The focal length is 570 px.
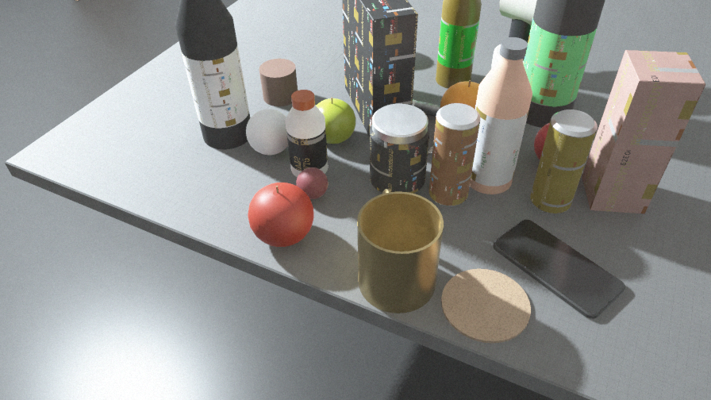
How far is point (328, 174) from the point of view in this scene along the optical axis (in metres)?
0.819

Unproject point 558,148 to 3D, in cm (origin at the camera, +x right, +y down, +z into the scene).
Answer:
(24.1, -6.2, 68.2)

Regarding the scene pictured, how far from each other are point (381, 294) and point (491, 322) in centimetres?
12.5

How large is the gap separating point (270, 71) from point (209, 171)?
0.657 ft

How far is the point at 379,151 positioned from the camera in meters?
0.735

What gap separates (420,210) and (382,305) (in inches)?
4.54

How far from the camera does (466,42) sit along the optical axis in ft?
2.988

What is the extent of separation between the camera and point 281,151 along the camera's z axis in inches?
33.72

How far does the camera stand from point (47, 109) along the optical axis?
2.076 m

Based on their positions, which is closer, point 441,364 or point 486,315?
point 486,315

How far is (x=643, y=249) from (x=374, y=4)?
1.522ft

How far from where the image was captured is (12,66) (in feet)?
7.537

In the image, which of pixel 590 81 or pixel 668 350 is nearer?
pixel 668 350

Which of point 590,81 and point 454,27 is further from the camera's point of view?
point 590,81

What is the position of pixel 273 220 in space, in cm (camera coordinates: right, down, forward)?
(-9.6, 2.4, 66.9)

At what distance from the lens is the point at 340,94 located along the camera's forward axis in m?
0.965

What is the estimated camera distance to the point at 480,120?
718 mm

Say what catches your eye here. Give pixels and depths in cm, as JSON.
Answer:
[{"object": "coaster", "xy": [486, 305], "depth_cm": 64.6}, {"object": "jar", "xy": [398, 148], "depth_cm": 72.0}, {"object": "can", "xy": [563, 160], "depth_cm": 68.9}, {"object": "phone", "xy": [559, 268], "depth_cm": 67.8}]
